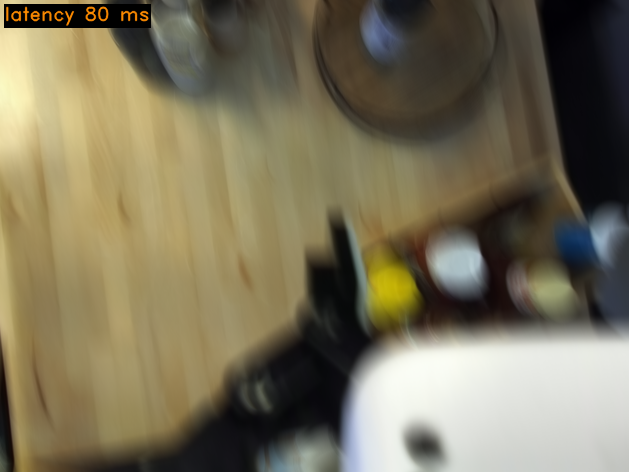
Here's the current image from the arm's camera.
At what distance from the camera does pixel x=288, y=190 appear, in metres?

About 0.604 meters

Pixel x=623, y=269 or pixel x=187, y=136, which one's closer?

Pixel x=623, y=269

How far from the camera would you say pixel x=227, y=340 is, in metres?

About 0.586 meters

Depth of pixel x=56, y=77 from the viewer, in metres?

About 0.572 meters

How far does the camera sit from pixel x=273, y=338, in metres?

About 0.594 meters

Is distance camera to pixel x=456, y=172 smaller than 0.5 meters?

No

